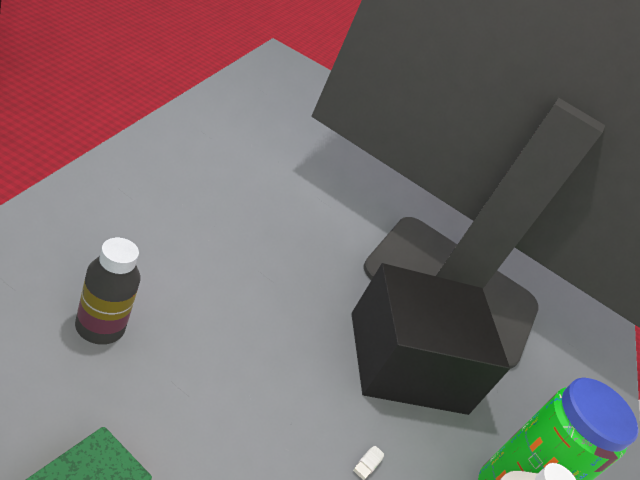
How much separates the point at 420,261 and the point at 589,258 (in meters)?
0.206

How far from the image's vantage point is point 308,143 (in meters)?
0.995

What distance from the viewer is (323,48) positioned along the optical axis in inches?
123.33

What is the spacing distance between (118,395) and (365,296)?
281 millimetres

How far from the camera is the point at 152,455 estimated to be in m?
0.541

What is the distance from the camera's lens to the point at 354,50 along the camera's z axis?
2.550 ft

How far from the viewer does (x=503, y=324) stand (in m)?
0.832

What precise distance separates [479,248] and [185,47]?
212.4 cm

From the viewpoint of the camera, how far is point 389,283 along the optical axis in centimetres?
68.4

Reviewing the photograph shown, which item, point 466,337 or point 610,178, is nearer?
point 466,337

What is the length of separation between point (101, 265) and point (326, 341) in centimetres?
25.9

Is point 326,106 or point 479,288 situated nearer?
point 479,288

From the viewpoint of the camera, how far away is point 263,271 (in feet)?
2.468

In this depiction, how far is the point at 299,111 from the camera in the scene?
3.468ft

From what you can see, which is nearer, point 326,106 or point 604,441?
point 604,441

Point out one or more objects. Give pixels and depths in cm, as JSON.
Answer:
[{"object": "monitor", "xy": [503, 140], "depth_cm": 74.4}, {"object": "plug", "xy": [369, 462], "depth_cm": 60.5}]

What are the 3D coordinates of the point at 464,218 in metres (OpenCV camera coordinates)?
(0.219, -0.033, 1.006)

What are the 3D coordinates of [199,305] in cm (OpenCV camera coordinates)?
(-12.3, 6.7, 67.9)
